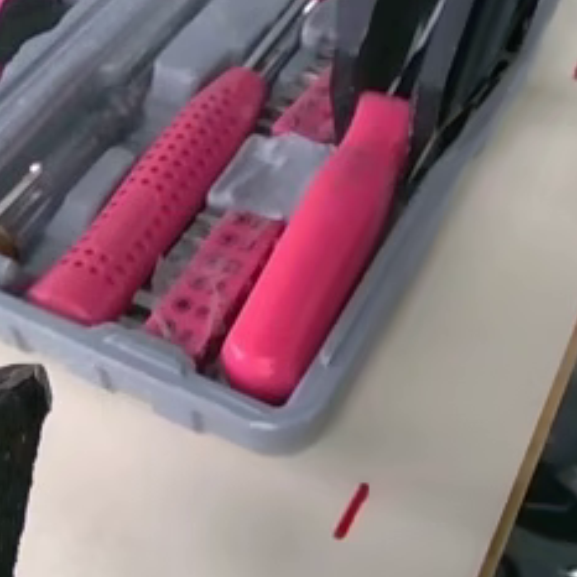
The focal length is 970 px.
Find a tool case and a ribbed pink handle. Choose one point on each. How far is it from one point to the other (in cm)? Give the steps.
Tool case: pixel (159, 16), depth: about 30.1 cm
Ribbed pink handle: pixel (149, 211), depth: about 25.1 cm
Offset in the image plane: about 6.7 cm
Depth offset = 30.1 - 25.1 = 5.0 cm
Distance = sqrt(offset in the image plane^2 + depth offset^2) = sqrt(6.7^2 + 5.0^2) = 8.4 cm
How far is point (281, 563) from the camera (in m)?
0.210
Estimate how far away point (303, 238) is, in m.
0.240
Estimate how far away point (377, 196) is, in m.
0.250
